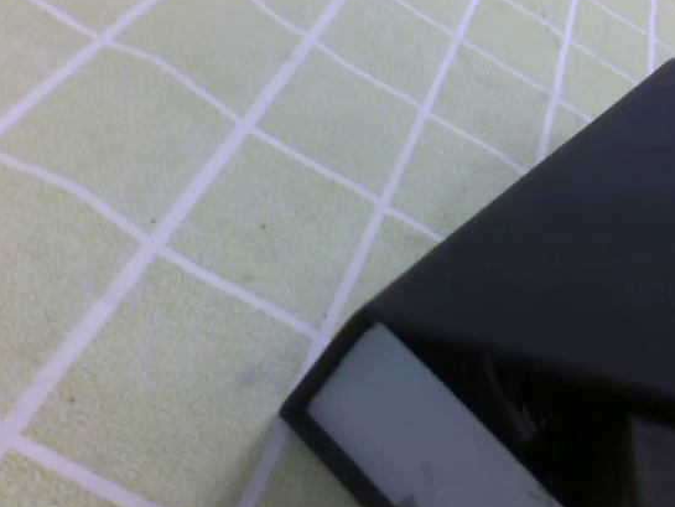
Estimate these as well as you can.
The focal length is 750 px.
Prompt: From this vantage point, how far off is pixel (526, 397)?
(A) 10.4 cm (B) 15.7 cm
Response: (A) 10.4 cm

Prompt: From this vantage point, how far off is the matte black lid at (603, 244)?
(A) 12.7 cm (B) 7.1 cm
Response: (A) 12.7 cm

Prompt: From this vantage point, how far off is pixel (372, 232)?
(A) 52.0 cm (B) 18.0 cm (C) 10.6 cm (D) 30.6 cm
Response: (B) 18.0 cm

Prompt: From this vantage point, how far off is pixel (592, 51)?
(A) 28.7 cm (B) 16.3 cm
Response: (A) 28.7 cm

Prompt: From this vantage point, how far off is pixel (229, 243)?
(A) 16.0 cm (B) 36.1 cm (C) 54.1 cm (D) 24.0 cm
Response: (A) 16.0 cm

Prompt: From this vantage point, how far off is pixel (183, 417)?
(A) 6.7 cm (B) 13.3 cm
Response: (B) 13.3 cm

